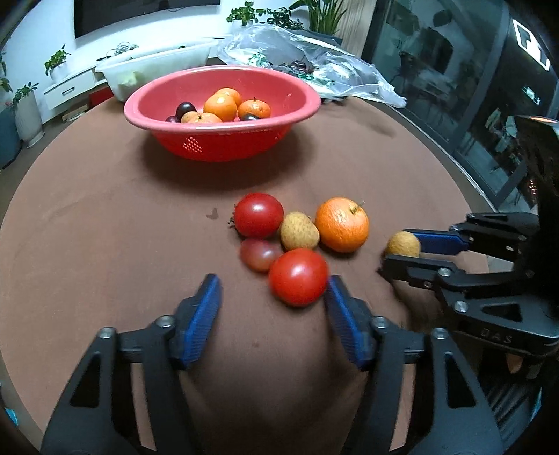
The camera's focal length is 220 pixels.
Between the red tomato @ column 297, row 277 and the orange @ column 342, row 222, the more distant from the lens is the orange.
A grasp on the red tomato @ column 297, row 277 requires a jaw opening of about 32 millimeters.
The red bowl appears at a camera distance of 211 millimeters.
